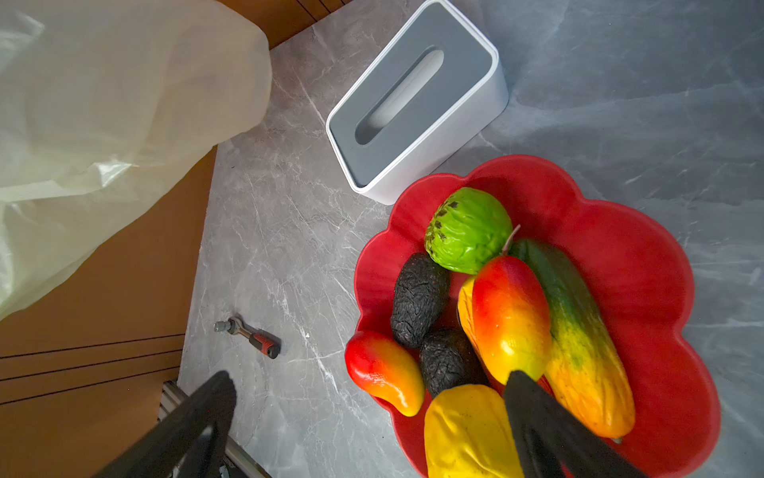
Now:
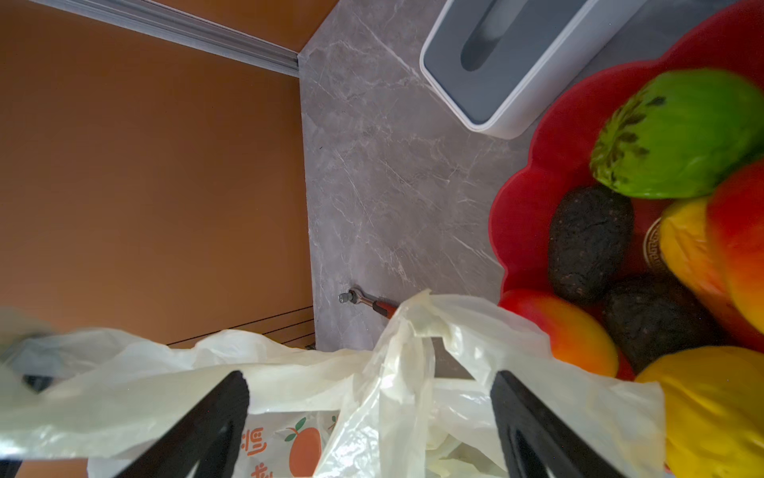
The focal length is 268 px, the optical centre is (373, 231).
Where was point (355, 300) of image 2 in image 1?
[232, 330]
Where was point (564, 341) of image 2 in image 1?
[387, 376]
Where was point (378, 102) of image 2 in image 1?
[294, 142]
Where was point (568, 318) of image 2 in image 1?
[393, 358]
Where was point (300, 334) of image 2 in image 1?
[162, 365]
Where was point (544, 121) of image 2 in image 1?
[401, 198]
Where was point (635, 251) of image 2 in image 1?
[452, 309]
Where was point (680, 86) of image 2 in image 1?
[465, 199]
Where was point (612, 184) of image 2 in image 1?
[431, 255]
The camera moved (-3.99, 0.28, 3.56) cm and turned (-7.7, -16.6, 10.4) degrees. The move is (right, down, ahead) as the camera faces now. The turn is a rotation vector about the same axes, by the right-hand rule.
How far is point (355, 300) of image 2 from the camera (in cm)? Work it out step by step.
In image 1: (232, 330)
Lens distortion: small
With the camera's turn undone = (232, 330) rotated by (7.7, 16.6, -10.4) degrees = (337, 298)
Parallax in x = 337 - 355 = -18 px
Pixels from centre = 337 - 373 = -36 px
Depth = (focal length * move right - pixels from centre * move ahead) / parallax = (268 * (-3.99) - (-36) * 3.56) / (-18) = (-1069.32 - (-128.16)) / (-18) = -941.16 / (-18) = 52.3 cm
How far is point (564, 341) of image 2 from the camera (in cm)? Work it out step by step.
In image 1: (387, 376)
Lens distortion: small, but non-square pixels can throw off triangulation
Depth by eye: about 18.7 cm
